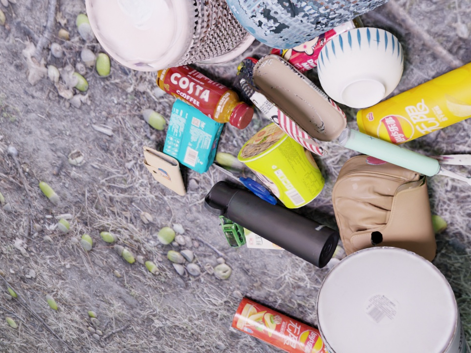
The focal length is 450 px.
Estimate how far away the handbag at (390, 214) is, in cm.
71.8
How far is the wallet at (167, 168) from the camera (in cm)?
87.2
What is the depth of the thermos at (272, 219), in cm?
78.5
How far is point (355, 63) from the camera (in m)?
0.58
